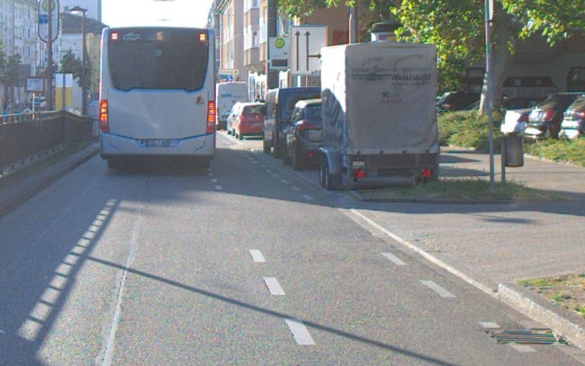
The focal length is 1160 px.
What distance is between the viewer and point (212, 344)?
296 inches

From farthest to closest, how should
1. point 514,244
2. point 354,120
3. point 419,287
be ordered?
point 354,120, point 514,244, point 419,287

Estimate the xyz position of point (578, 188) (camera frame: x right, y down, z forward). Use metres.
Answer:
(4.79, 0.06, 20.19)

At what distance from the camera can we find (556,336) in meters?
8.15

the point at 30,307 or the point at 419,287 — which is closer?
the point at 30,307

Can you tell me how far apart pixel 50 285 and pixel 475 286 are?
367cm

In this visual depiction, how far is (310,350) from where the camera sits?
736cm

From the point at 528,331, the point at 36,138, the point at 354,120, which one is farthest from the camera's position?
the point at 36,138

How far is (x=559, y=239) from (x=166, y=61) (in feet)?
40.9

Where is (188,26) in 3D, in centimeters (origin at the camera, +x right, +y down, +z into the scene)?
(-216, -313, 2413)

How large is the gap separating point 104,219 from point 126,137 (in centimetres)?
924

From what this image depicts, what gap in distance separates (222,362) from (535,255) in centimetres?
579

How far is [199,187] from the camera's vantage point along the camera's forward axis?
21.2 m

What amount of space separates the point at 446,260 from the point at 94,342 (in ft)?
17.0

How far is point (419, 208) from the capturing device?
17.2m

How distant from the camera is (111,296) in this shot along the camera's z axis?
29.9ft

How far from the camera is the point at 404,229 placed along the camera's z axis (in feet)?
47.9

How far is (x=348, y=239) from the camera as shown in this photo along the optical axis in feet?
44.9

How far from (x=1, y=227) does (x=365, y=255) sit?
4685mm

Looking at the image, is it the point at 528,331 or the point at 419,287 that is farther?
the point at 419,287

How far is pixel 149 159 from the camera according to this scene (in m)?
25.6

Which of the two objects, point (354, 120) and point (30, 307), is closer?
point (30, 307)

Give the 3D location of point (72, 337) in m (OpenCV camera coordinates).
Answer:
(-1.43, 0.96, 7.52)
